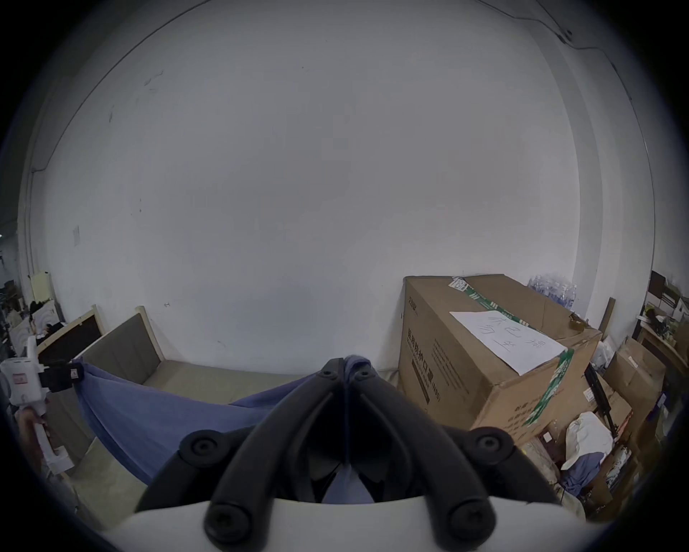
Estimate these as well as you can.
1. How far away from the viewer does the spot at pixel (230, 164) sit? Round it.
68 centimetres.
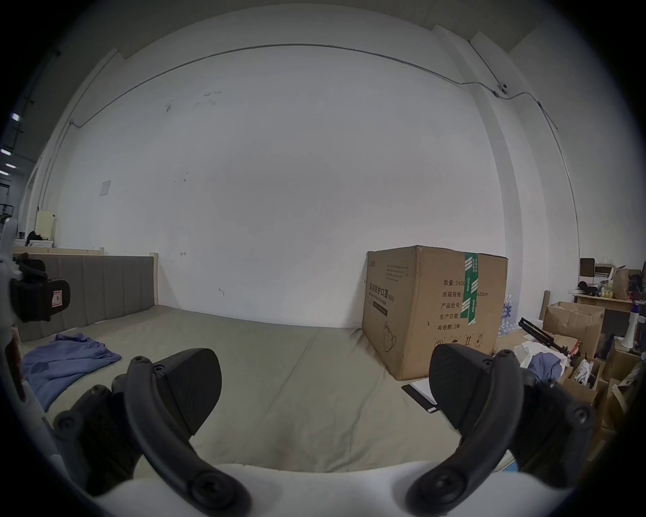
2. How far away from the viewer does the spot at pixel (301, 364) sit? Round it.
68 centimetres.
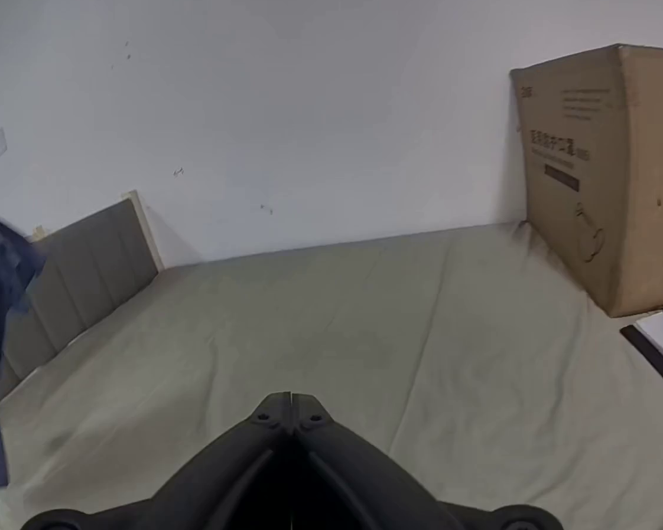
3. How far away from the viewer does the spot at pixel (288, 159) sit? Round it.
113 centimetres.
